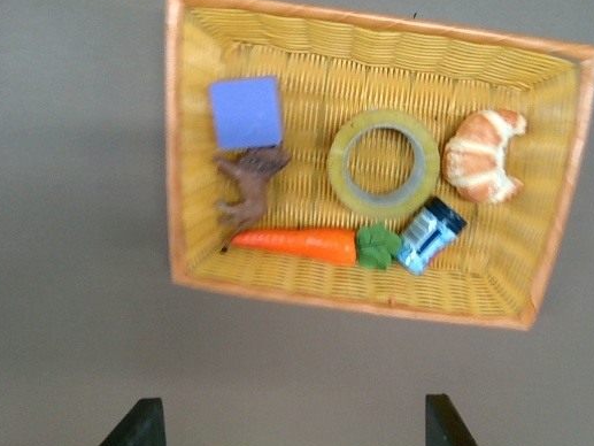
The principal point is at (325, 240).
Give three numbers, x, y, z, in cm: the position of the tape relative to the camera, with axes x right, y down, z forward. (7.4, -3.8, 45.5)
